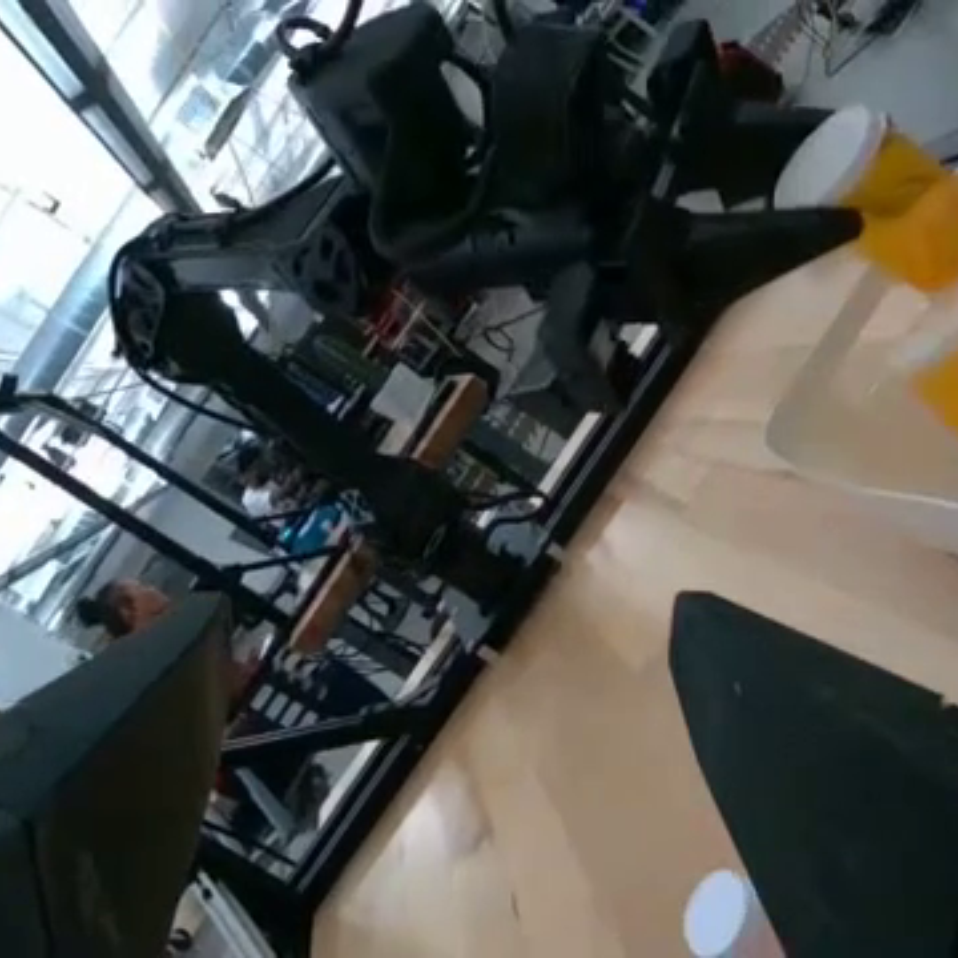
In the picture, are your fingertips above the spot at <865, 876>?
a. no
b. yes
b

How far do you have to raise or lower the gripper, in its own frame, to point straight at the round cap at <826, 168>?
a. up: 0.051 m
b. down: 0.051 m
a

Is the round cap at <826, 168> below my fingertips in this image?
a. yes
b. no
b

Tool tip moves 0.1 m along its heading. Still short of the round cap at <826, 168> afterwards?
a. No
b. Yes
b

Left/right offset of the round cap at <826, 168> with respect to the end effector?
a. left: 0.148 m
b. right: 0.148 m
b

